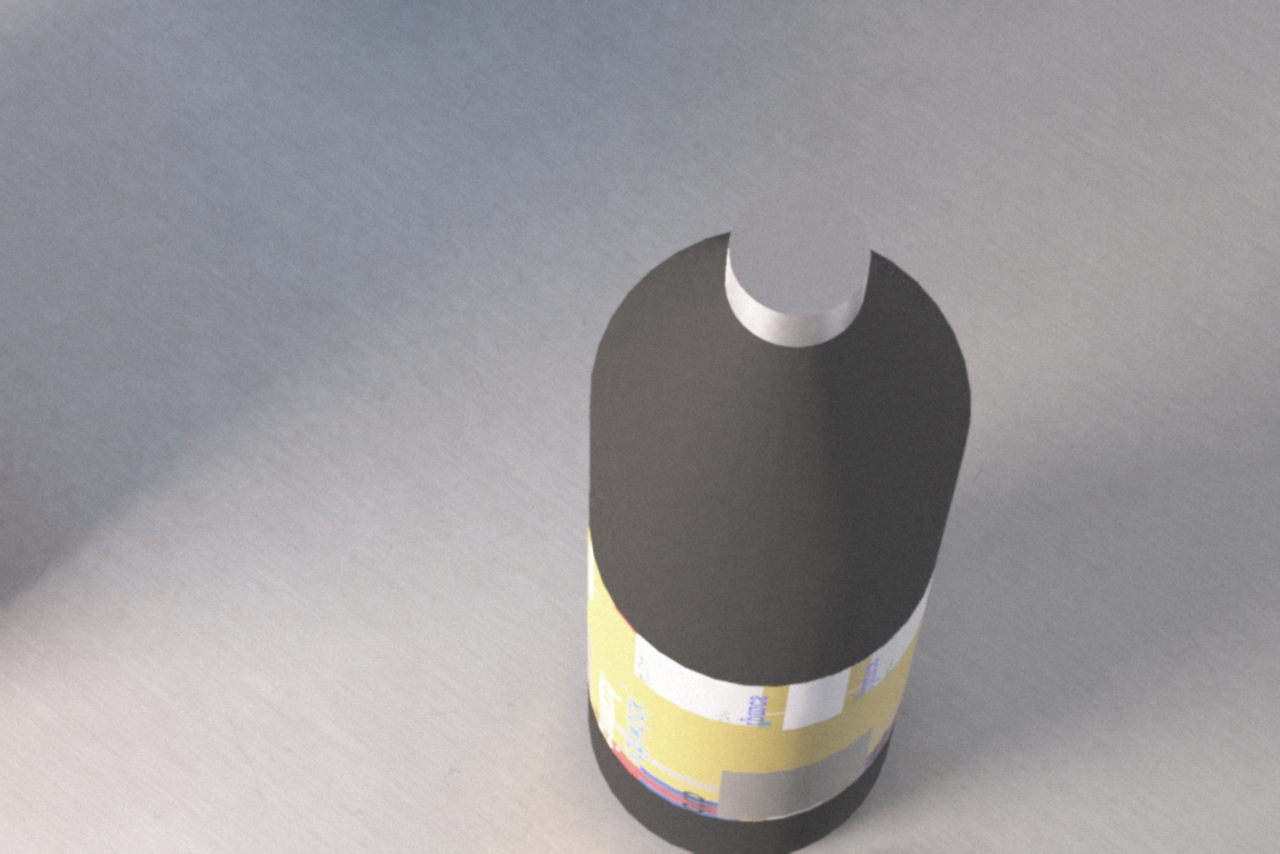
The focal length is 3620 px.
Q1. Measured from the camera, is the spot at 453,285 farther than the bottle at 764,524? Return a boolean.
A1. True

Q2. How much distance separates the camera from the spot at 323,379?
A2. About 42.8 inches

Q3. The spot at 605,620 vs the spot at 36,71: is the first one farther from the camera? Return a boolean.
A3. False

